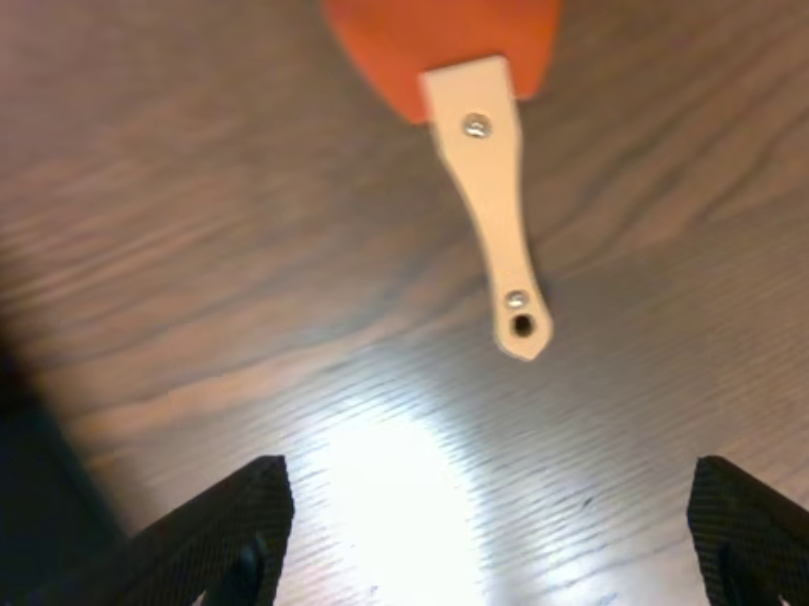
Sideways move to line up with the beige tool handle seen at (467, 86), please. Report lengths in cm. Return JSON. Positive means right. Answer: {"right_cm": -0.9}
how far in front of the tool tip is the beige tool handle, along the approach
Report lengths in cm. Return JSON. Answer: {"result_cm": 16.0}
